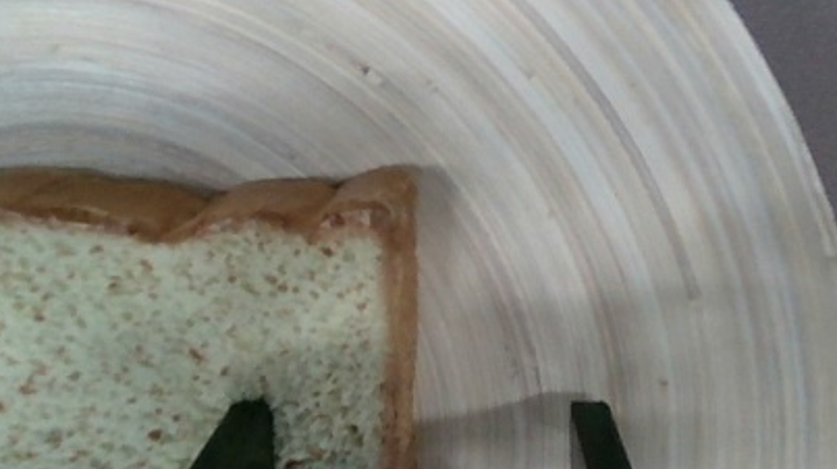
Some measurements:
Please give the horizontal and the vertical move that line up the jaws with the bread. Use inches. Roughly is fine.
left 3 inches, up 1 inch
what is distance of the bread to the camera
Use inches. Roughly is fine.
6 inches
